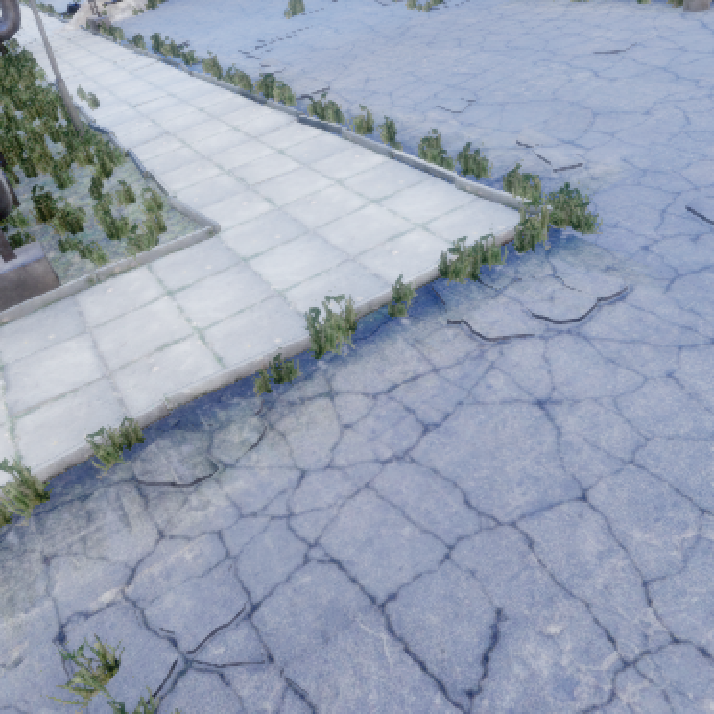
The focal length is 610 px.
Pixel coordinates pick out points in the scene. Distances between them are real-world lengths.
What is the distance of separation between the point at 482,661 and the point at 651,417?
7.44 feet

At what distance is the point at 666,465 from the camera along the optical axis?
14.5ft

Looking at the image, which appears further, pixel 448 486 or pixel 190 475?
pixel 190 475

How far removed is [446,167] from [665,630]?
651cm

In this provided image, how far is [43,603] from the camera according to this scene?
4.34m

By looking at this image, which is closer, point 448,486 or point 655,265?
point 448,486

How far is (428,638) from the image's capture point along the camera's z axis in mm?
3779

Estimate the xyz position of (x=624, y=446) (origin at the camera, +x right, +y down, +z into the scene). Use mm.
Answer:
(1933, 629, 4603)

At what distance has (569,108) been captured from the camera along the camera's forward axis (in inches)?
380

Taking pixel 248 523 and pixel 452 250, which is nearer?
pixel 248 523

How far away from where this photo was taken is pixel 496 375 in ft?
17.6

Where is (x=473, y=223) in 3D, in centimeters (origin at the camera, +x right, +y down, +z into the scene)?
(138, -163, 739)

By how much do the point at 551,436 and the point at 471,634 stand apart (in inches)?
65.1

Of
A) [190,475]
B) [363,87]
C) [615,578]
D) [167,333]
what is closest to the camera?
[615,578]

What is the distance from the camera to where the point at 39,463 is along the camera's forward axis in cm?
541

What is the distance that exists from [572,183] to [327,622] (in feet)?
20.2

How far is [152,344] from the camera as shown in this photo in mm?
6532

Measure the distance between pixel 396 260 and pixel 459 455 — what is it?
296 centimetres

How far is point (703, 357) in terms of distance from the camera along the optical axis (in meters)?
5.14

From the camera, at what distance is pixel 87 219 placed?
9435 mm

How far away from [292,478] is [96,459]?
1838 mm

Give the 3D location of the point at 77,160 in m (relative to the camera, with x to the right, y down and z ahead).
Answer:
(-5.55, -3.92, 11.70)

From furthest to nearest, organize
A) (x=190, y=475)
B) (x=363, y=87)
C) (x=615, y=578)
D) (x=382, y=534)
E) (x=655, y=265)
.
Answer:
(x=363, y=87)
(x=655, y=265)
(x=190, y=475)
(x=382, y=534)
(x=615, y=578)
